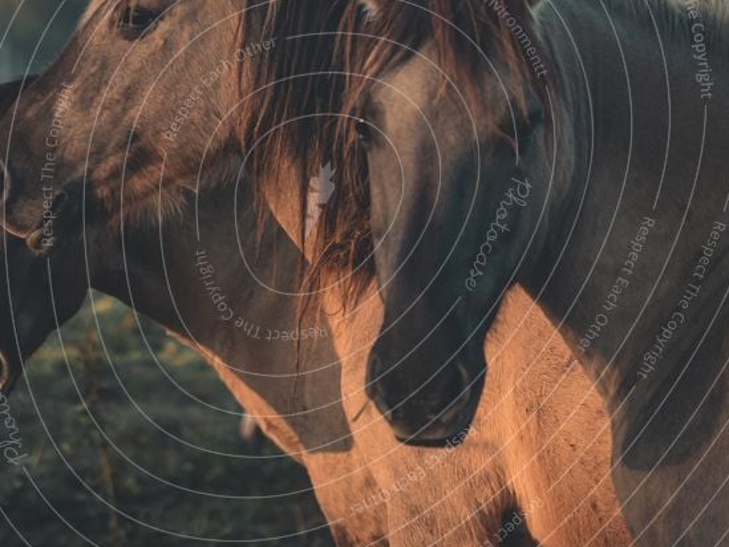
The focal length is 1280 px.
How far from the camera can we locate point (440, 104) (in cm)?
280

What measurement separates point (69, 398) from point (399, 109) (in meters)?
4.95

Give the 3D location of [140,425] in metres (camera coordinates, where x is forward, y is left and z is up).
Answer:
(7.03, 1.24, -0.84)

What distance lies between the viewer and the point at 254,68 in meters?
3.65

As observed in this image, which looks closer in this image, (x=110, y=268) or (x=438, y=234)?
(x=438, y=234)

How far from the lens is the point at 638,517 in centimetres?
320

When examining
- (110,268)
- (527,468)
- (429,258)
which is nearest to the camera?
(429,258)

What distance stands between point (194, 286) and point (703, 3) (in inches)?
75.2

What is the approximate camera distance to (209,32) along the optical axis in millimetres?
3740

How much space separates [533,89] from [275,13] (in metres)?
1.05

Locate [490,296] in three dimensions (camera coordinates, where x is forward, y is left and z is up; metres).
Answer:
(2.98, -0.29, -0.05)

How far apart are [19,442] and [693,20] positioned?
460cm

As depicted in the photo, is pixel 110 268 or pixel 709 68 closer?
pixel 709 68

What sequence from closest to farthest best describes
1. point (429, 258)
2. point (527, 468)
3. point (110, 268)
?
point (429, 258), point (527, 468), point (110, 268)

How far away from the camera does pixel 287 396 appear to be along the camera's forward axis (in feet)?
14.0

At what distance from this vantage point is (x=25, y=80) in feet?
13.3

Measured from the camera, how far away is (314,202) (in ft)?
12.2

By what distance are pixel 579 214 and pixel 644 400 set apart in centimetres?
50

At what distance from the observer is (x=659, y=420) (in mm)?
3167

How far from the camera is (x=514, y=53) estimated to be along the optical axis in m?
2.83

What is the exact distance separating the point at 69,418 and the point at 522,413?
13.7 feet

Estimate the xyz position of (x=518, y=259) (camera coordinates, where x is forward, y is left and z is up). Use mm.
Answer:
(2990, -358, 33)

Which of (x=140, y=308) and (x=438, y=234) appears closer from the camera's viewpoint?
(x=438, y=234)
